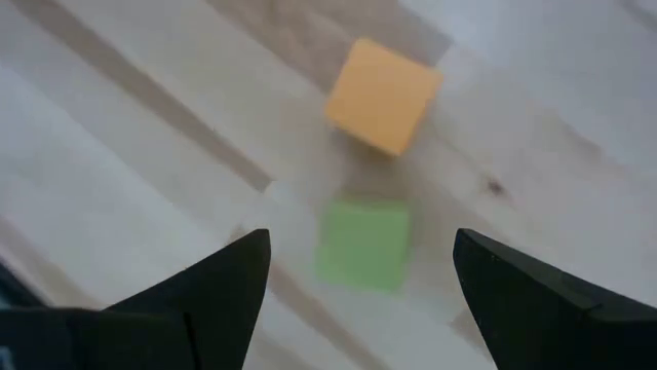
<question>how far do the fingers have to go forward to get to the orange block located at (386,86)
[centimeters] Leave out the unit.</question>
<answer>1.0</answer>
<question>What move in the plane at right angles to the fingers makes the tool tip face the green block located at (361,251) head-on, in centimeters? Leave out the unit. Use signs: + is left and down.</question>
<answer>0.1, 0.2</answer>
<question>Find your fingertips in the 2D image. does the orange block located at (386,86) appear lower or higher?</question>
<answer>higher</answer>
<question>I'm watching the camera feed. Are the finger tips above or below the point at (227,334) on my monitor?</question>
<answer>above</answer>
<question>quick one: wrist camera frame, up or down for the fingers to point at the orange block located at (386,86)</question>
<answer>up</answer>
